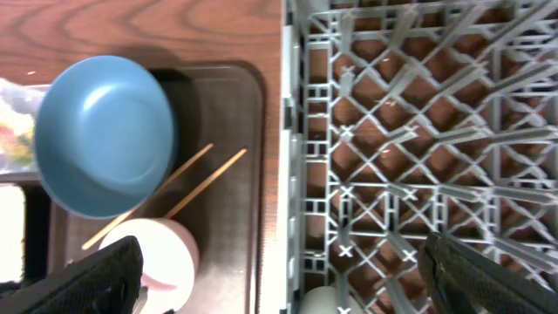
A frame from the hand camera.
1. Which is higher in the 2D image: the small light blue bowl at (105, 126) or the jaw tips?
The small light blue bowl at (105, 126)
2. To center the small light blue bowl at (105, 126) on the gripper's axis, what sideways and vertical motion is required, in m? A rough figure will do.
0.24 m to the left and 0.06 m down
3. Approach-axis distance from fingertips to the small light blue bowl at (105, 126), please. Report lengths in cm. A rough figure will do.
Approximately 31 cm
